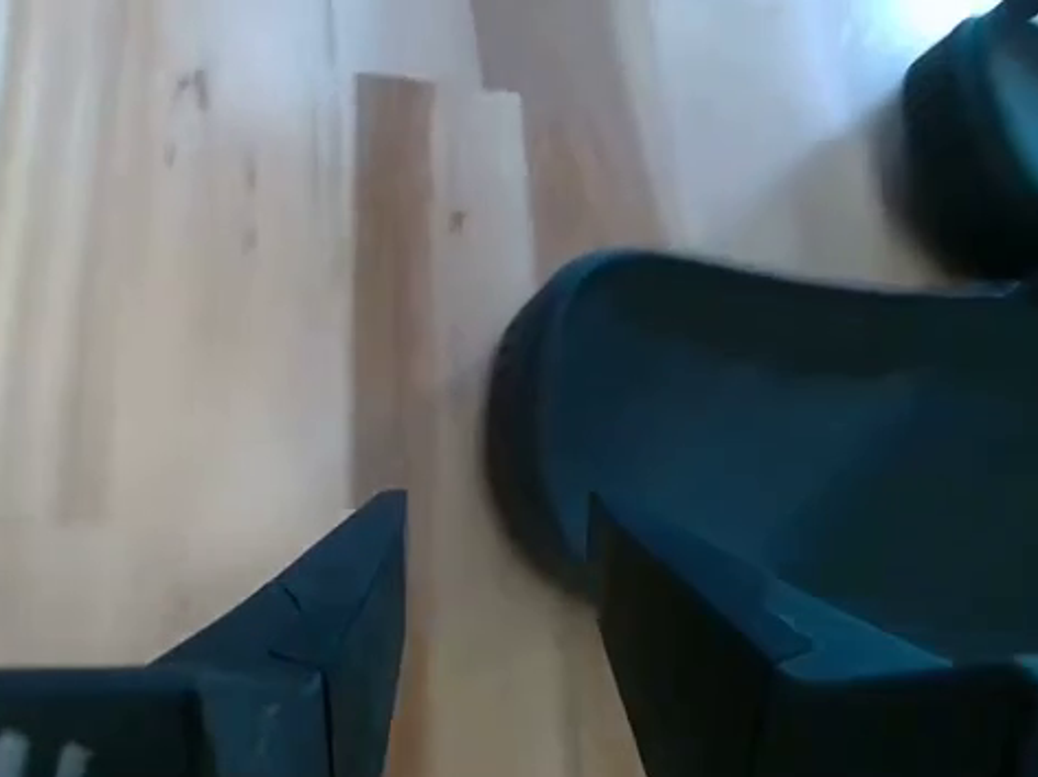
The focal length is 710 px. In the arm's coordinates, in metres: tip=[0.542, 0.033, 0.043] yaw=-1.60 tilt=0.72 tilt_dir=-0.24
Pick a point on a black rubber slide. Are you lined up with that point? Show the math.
Black rubber slide: at (1028, 211)
Going straight down, the gripper lands at: (454, 554)
Gap right in the picture ≈ 0.160 m
Gap up in the picture ≈ 0.098 m
Picture right, in the arm's axes = (cos(yaw), sin(yaw)) = (cos(-1.60), sin(-1.60)) = (-0.029, -1.000)
Picture up, in the arm's axes = (-sin(yaw), cos(yaw)) = (1.000, -0.029)
Move = gap right × picture right + gap up × picture up = 0.160 × (-0.029, -1.000) + 0.098 × (1.000, -0.029) = (0.093, -0.163) m
Target = tip + move = (0.542, 0.033) + (0.093, -0.163) = (0.635, -0.130) m
Distance to move = √(0.093² + (-0.163)²) = 0.188 m
Lined up (within 0.02 m)? 0.188 ≥ 0.02, so no
